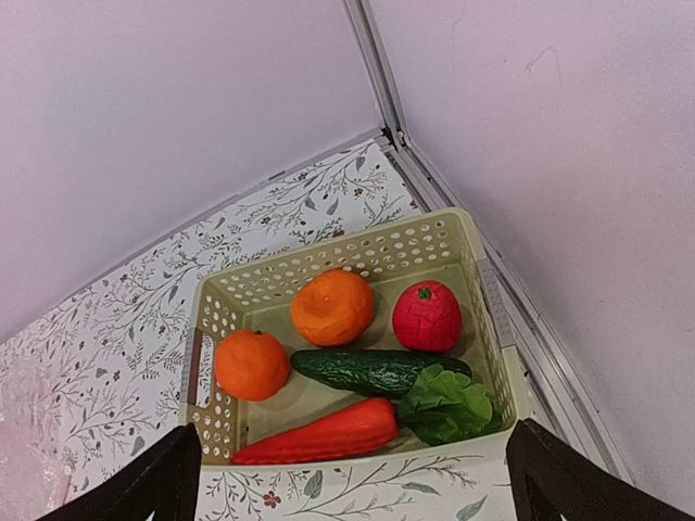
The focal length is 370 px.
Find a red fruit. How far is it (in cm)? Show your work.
Location: (428, 322)
Edge pixels: (427, 281), (427, 351)
Size in pixels = 351 - 281 = 70 px
True size ≈ 6.0 cm
Distance from the camera = focal length · true size / size in pixels = 370 · 6.0 / 70 = 31.7 cm
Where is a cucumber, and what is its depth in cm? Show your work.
Location: (367, 373)
Edge pixels: (380, 396), (381, 350)
Size in pixels = √((381 - 380)² + (396 - 350)²) = 46 px
True size ≈ 4.1 cm
Distance from the camera = focal length · true size / size in pixels = 370 · 4.1 / 46 = 33.0 cm
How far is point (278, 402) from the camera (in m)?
0.363
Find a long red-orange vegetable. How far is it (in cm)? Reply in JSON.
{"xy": [363, 428], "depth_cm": 28.7}
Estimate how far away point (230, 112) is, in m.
0.510
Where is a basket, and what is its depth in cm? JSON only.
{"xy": [430, 246], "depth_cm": 36.7}
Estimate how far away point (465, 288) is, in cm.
36.8
